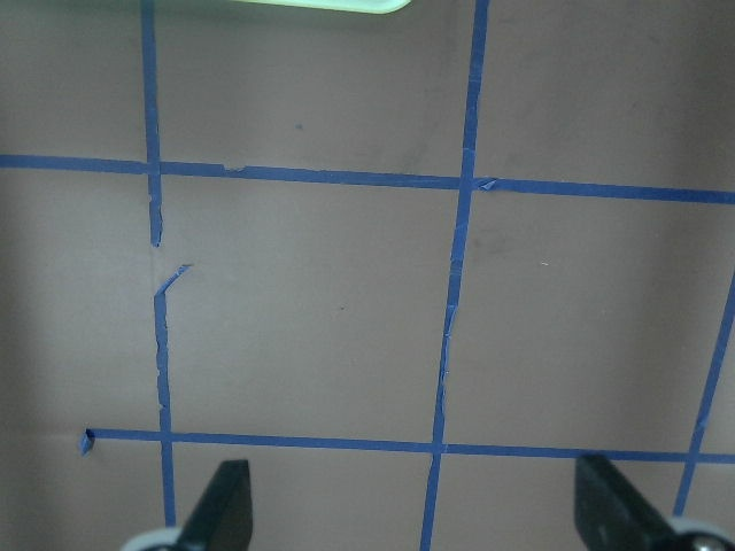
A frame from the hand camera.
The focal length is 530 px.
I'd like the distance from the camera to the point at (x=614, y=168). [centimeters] approximately 41.3 centimeters
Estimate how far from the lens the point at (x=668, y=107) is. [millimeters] approximately 400 millimeters
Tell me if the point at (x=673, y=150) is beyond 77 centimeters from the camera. no
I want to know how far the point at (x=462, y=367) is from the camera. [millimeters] approximately 457 millimeters
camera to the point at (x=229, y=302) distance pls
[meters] approximately 0.439 meters
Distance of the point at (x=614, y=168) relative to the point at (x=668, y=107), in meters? approximately 0.058 meters
